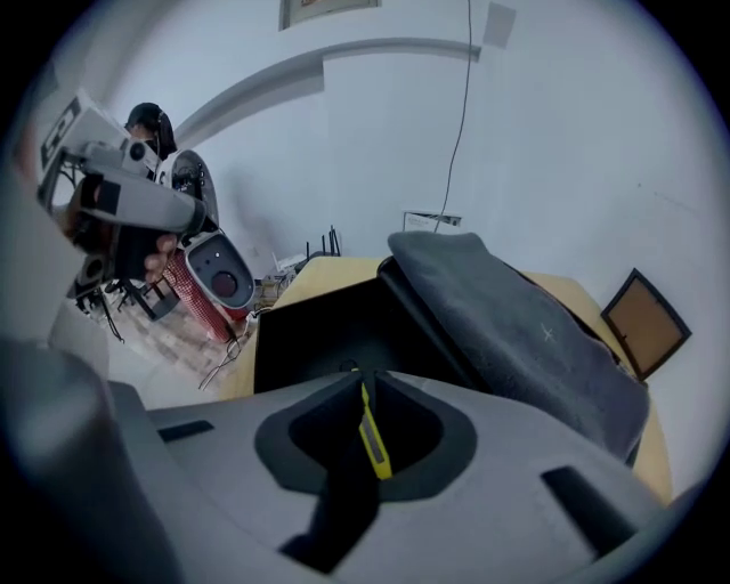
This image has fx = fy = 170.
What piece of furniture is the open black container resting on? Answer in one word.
Table
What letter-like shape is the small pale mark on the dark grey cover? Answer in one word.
X
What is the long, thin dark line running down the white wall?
It is a cable hanging down the wall.
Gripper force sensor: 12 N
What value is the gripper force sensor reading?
12 N
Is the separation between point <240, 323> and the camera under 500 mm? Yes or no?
no
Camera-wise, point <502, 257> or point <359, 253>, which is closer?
point <502, 257>
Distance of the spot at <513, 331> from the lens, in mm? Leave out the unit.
86
